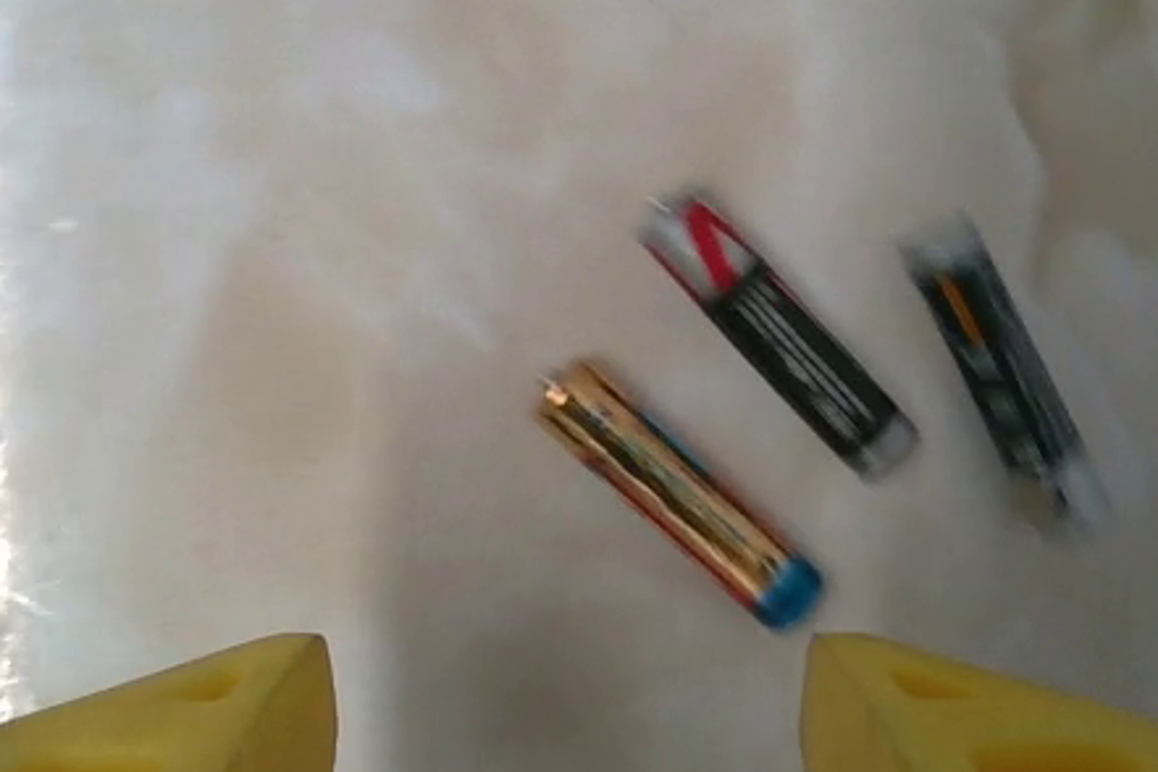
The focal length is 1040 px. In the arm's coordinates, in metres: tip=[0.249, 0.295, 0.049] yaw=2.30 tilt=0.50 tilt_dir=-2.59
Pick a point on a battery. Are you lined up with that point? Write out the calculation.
Battery: at (592, 416)
Going straight down, the gripper lands at: (540, 586)
Offset right in the image: about 0.007 m
Offset up in the image: about 0.022 m
Image right, in the arm's axes = (cos(yaw), sin(yaw)) = (cos(2.30), sin(2.30)) = (-0.666, 0.746)
Image up, in the arm's axes = (-sin(yaw), cos(yaw)) = (-0.746, -0.666)
Move = offset right * image right + offset up * image up = 0.007 * (-0.666, 0.746) + 0.022 * (-0.746, -0.666) = (-0.021, -0.009) m
Target = tip + move = (0.249, 0.295) + (-0.021, -0.009) = (0.228, 0.286) m
Distance to move = sqrt((-0.021)^2 + (-0.009)^2) = 0.023 m
Lined up (within 0.02 m)? 0.023 >= 0.02, so no
